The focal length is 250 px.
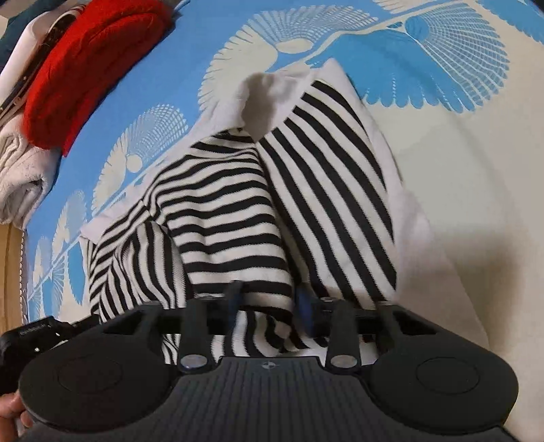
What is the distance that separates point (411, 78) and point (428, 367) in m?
0.244

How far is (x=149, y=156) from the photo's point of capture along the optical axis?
34.6 centimetres

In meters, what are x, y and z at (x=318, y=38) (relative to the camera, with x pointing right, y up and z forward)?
(0.059, 0.237, 0.247)

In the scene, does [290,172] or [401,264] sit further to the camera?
[290,172]

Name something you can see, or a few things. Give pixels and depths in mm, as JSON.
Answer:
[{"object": "red knit", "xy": [85, 68], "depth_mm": 435}]

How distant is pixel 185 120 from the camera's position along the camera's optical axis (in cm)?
32.3

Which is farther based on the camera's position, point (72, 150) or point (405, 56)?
point (72, 150)

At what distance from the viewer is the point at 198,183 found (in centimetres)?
18.9

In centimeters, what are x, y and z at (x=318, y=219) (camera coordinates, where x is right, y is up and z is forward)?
(3.5, 0.7, 18.5)

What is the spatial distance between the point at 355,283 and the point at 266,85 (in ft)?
0.655

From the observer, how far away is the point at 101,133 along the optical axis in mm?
490

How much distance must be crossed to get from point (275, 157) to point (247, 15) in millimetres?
344

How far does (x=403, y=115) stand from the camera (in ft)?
0.605

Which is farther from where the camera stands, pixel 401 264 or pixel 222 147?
pixel 222 147

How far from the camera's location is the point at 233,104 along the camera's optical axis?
21.3 centimetres

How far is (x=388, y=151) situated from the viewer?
177mm

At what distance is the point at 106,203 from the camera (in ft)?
1.262

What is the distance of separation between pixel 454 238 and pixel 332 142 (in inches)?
4.73
